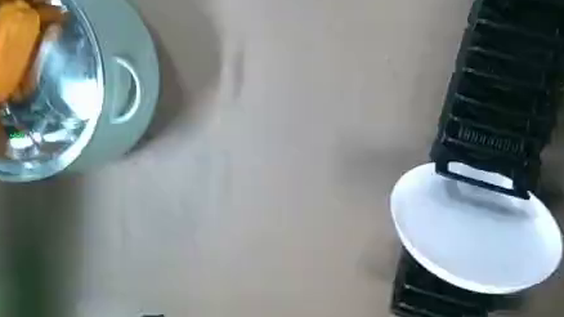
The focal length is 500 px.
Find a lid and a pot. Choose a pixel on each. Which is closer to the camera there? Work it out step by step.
Lid: at (488, 241), depth: about 53.1 cm
Pot: at (7, 141), depth: about 60.9 cm
Compare the depths: 53.1 < 60.9
Closer to the camera: lid
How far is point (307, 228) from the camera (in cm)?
65.9
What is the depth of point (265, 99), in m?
0.64
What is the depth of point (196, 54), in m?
0.65
